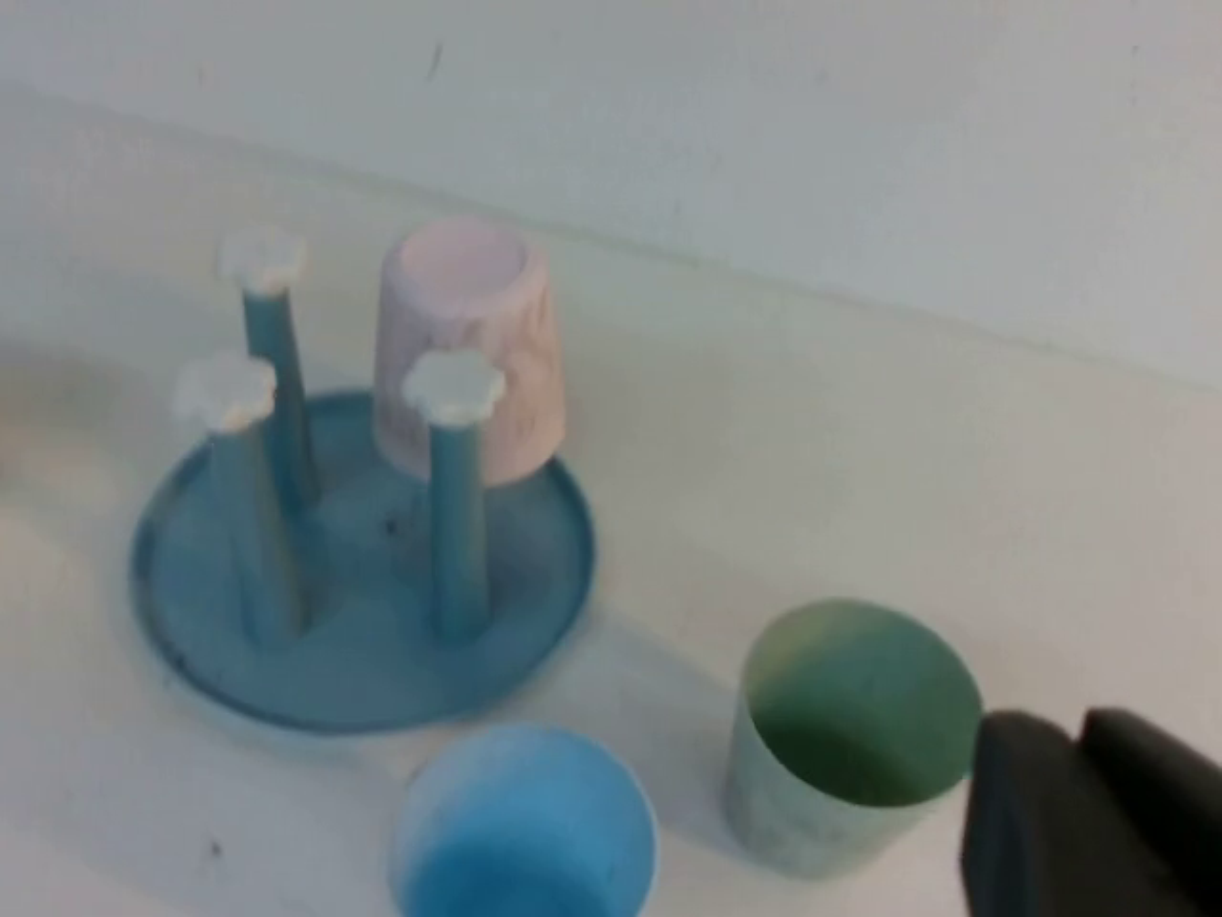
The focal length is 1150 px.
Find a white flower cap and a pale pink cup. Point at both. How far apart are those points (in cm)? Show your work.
White flower cap: pixel (451, 386), depth ≈ 36.4 cm
Pale pink cup: pixel (464, 281), depth ≈ 38.9 cm
Offset across the image ≈ 3.7 cm
Depth offset = 38.9 − 36.4 = 2.5 cm
Distance = √(offset across the image² + depth offset²) = √(3.7² + 2.5²) = 4.5 cm
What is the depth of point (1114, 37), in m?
0.51
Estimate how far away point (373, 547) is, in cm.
49.2
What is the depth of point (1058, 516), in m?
0.55
